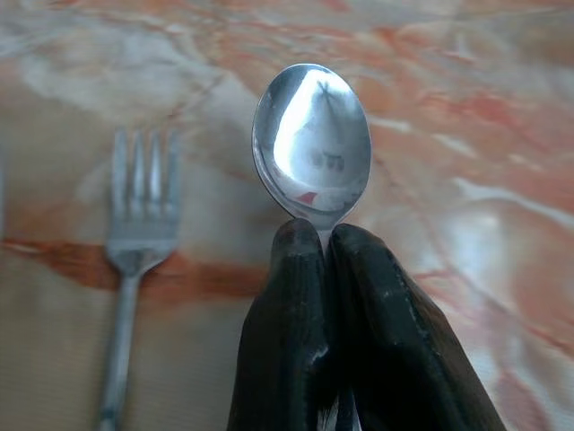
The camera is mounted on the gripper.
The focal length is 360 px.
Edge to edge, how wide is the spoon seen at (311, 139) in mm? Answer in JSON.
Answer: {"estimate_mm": 49}
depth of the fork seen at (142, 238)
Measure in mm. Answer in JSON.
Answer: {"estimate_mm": 116}
